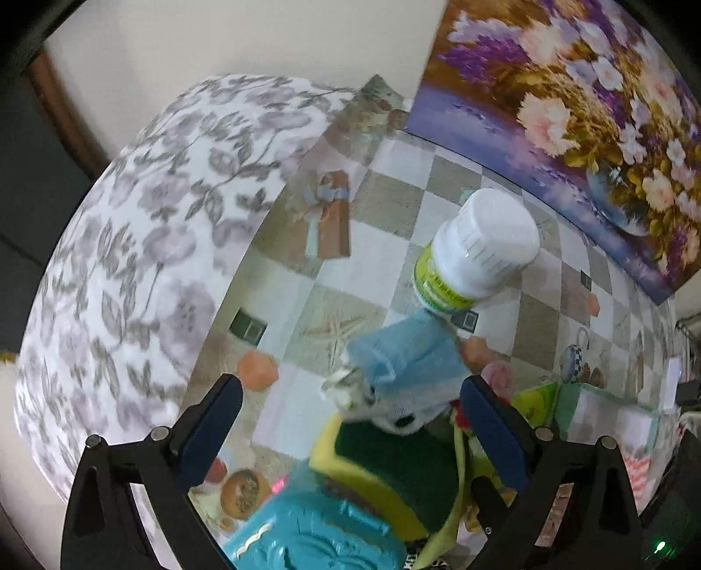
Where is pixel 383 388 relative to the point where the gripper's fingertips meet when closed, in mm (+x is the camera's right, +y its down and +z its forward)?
(19, 12, 9)

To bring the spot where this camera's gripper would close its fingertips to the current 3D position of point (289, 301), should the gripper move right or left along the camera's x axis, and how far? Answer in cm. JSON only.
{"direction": "left", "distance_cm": 4.4}

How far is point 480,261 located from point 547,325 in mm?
163

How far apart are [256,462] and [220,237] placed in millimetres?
188

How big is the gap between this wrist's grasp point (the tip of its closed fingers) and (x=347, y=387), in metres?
0.014

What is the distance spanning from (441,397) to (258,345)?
0.130 meters

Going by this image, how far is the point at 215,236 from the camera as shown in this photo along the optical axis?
0.702 feet

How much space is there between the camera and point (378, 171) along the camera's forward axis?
0.811 feet

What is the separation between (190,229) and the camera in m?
0.214

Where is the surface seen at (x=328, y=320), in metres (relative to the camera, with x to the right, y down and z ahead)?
(-0.016, 0.014, 0.200)

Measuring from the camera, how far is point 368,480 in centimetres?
11.5

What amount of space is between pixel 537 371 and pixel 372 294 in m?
0.175

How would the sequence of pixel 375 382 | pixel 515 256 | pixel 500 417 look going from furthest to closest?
pixel 375 382 → pixel 515 256 → pixel 500 417

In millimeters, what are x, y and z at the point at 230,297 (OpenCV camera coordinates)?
(-83, -3, 177)

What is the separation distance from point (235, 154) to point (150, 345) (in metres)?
0.213

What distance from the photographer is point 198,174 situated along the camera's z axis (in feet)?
0.765

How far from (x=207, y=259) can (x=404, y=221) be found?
6.96 inches

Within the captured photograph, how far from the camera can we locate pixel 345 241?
22.0 centimetres

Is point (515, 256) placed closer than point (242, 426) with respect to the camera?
Yes

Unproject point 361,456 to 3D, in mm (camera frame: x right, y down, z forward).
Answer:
(6, 77, 118)

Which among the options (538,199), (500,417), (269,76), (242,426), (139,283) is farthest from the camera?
(269,76)

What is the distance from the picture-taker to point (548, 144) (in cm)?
20.3

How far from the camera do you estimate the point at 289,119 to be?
0.265 metres

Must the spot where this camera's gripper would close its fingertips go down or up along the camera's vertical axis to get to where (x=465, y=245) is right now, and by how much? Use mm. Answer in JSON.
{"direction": "up", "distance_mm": 64}

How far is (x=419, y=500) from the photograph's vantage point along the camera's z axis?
115 millimetres

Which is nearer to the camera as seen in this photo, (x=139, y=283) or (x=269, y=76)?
(x=139, y=283)

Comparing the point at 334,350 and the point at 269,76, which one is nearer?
the point at 334,350
